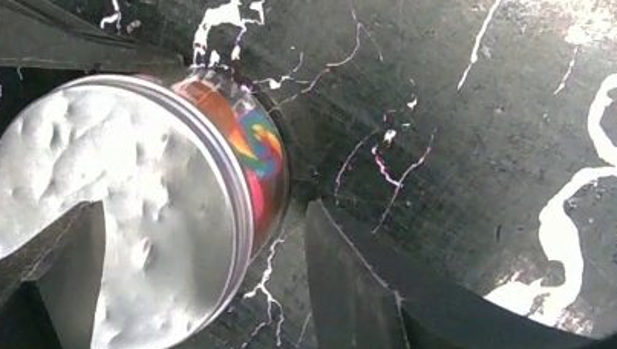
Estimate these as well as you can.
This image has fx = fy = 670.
Is pixel (556, 234) nearer the camera than pixel (225, 127), or is it the reverse? pixel (225, 127)
Which is farther away in this picture, pixel (86, 14) or pixel (11, 343)? pixel (86, 14)
depth from camera for pixel (561, 317) 0.238m
